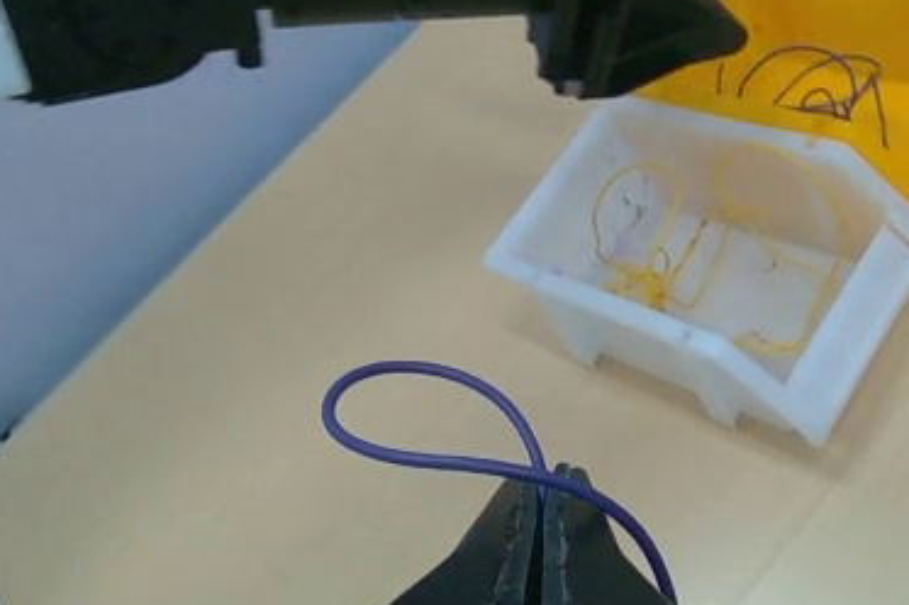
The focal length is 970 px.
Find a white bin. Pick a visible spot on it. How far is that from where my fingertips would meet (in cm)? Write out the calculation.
Where the fingertips would meet: pixel (548, 492), depth ≈ 14.9 cm
White bin: pixel (737, 262), depth ≈ 51.1 cm
Ahead = object depth - fingertip depth = 51.1 - 14.9 = 36.2 cm
Right of the fingertips ≈ 8.7 cm
Down from the fingertips ≈ -7.5 cm
Straight-line distance = sqrt(ahead^2 + right^2 + down^2) = sqrt(36.2^2 + 8.7^2 + (-7.5)^2) = 38.0 cm
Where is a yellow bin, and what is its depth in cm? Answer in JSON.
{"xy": [895, 57], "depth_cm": 52.3}
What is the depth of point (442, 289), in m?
0.595
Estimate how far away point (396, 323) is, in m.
0.594
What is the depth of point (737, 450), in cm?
45.9
